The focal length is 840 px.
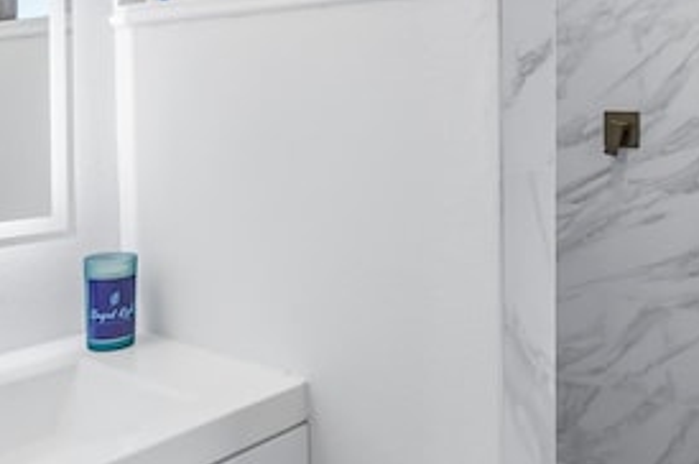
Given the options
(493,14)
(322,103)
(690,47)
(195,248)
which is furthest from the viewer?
(690,47)

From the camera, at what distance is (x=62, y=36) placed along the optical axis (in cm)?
155

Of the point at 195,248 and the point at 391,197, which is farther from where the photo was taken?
the point at 195,248

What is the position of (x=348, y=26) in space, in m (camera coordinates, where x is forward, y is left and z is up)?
(1.21, 0.00, 0.29)

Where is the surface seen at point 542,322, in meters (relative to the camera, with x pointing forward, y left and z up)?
(1.12, -0.26, -0.12)

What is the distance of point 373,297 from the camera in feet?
3.95

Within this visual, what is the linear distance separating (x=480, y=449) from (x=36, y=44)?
40.0 inches

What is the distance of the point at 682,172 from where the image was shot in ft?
8.25

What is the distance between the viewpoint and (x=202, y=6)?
4.66 feet

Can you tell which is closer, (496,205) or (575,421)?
(496,205)

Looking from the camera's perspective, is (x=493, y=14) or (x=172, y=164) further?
(x=172, y=164)

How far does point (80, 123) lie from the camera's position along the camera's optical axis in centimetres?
159

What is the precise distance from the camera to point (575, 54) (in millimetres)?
2719

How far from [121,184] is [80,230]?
12 centimetres

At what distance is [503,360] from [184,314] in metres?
0.67

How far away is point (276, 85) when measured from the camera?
4.31ft

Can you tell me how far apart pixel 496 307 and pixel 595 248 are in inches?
69.5

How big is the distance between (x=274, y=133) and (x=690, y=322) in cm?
173

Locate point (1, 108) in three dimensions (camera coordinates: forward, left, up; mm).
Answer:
(1495, 563, 200)

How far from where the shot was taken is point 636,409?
2653mm

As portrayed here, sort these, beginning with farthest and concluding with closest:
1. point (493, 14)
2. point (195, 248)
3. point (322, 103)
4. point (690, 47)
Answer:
point (690, 47), point (195, 248), point (322, 103), point (493, 14)

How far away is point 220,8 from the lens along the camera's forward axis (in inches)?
54.6

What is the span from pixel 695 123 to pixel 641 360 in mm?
772
